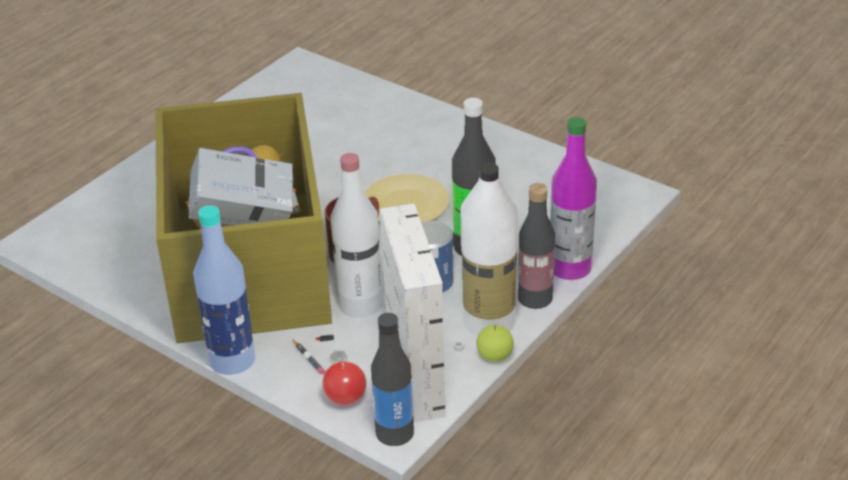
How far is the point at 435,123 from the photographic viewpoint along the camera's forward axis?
2766 millimetres

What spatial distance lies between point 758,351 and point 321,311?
4.288 ft

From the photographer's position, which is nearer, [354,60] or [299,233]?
[299,233]

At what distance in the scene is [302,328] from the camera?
2.297 meters

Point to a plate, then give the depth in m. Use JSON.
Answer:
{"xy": [411, 192], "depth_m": 2.579}

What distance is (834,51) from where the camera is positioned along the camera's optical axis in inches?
165.43

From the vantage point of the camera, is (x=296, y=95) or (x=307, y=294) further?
(x=296, y=95)

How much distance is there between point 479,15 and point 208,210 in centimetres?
252.7

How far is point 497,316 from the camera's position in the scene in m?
2.237

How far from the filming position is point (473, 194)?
2.128m

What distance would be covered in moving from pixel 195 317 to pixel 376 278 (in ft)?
0.993

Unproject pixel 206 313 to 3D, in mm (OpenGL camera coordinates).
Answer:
(-338, -114, -2142)

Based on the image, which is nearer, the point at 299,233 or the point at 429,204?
the point at 299,233

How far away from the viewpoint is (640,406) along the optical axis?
10.013 feet

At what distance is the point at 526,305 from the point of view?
91.25 inches

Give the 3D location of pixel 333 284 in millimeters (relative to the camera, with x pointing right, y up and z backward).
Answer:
(-157, -77, -2383)

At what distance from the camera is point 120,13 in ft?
14.840

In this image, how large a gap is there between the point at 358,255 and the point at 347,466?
84.7 centimetres

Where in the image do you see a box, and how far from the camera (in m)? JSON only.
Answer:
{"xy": [415, 305], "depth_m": 1.973}
